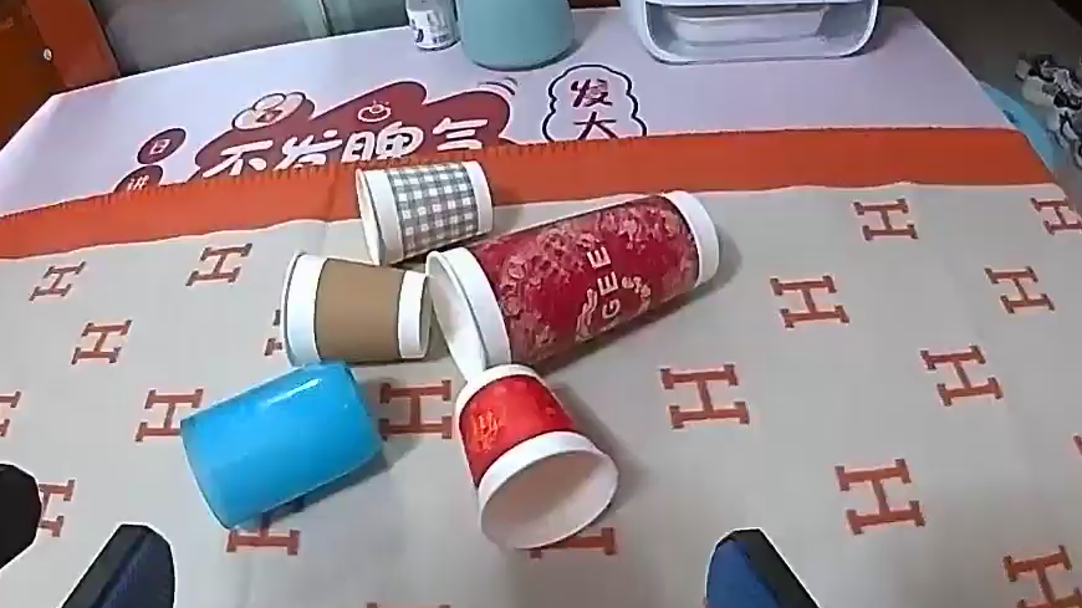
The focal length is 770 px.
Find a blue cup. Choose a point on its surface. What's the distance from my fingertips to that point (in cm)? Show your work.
Where the fingertips would meet: at (445, 552), depth ≈ 12.9 cm
Blue cup: at (292, 433), depth ≈ 42.7 cm
Forward = object depth - fingertip depth = 42.7 - 12.9 = 29.8 cm
Right of the fingertips ≈ -8.4 cm
Down from the fingertips ≈ 1.6 cm
Straight-line distance = √(forward² + right² + down²) = √(29.8² + (-8.4)² + 1.6²) = 31.0 cm
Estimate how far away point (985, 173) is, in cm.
53.7
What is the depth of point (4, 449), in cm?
53.6
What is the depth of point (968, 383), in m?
0.415
